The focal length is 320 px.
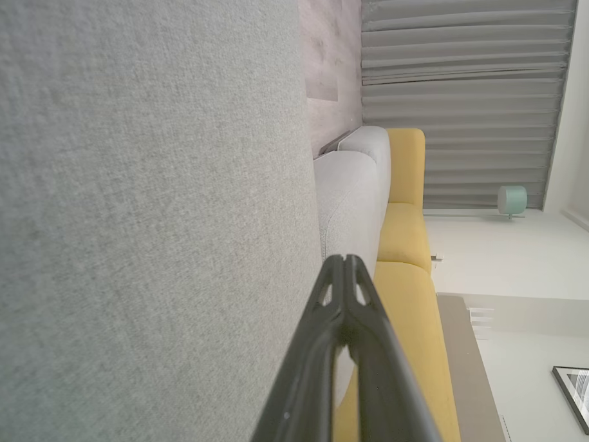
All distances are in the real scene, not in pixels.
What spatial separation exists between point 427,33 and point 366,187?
2.791 m

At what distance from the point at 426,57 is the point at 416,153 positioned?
3.859 ft

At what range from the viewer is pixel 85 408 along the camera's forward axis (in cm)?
11.8

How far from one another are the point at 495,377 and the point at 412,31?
3155mm

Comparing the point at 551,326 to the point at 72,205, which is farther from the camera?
the point at 551,326

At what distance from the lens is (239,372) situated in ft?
0.672

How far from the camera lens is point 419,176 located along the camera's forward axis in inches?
107.00

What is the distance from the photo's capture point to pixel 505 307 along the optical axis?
1791 mm

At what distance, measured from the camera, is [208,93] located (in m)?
0.180

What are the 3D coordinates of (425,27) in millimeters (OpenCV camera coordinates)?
(1284, -1917, 3032)

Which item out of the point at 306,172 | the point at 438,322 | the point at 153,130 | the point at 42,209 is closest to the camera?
the point at 42,209

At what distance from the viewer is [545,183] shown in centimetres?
309.7

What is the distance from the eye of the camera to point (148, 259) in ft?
0.468

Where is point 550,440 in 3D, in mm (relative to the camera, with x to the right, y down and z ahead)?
(1121, 969, 1149)

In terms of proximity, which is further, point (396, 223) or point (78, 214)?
point (396, 223)

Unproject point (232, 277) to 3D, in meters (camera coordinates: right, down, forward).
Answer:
(-0.037, 0.035, 0.199)

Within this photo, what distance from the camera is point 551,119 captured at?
2.911 m

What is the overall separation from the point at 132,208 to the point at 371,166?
134.9cm

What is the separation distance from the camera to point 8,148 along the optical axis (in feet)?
0.325

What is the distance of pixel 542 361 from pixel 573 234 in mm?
1664

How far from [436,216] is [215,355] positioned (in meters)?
3.541

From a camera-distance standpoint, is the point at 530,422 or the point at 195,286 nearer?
the point at 195,286

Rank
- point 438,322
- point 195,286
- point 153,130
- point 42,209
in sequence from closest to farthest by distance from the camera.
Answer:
point 42,209 → point 153,130 → point 195,286 → point 438,322
